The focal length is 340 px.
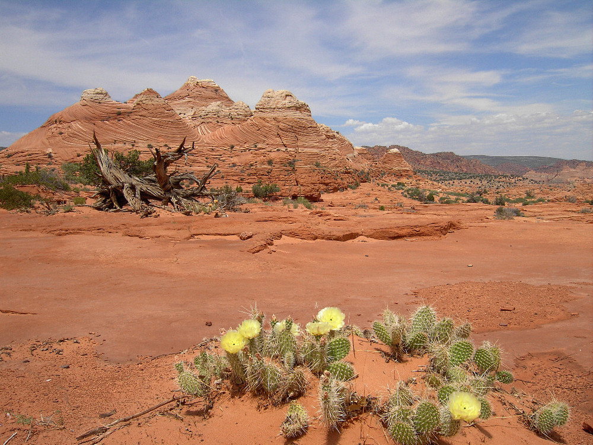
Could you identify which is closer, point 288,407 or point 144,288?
point 288,407

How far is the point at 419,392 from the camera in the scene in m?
2.22

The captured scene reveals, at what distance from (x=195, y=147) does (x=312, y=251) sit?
30.7 m

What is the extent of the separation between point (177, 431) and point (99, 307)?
3.15 m

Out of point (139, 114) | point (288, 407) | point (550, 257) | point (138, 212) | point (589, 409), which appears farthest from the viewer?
point (139, 114)

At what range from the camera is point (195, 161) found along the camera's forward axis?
32375 mm

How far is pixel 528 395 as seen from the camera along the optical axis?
10.1ft

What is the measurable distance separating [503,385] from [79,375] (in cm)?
385

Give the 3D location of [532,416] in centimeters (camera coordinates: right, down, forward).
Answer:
(169, 139, 246)

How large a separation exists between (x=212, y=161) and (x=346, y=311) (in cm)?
2987

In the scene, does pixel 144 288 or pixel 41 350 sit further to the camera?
pixel 144 288

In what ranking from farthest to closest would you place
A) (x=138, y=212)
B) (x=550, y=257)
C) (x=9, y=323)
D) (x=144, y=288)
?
(x=138, y=212), (x=550, y=257), (x=144, y=288), (x=9, y=323)

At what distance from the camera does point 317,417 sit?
199cm

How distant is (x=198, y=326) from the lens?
13.4 ft

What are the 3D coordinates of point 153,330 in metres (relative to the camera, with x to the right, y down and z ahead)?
(-1.63, 1.23, 3.91)

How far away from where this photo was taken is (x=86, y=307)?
454 centimetres

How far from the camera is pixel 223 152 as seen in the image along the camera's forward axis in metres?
34.7

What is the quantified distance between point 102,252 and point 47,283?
2084 mm

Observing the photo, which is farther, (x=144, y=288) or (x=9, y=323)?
(x=144, y=288)

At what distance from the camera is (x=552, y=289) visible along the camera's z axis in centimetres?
581

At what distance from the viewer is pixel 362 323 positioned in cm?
436

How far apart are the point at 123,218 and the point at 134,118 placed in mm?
33808

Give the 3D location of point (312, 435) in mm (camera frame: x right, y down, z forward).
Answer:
(88, 1187, 1913)
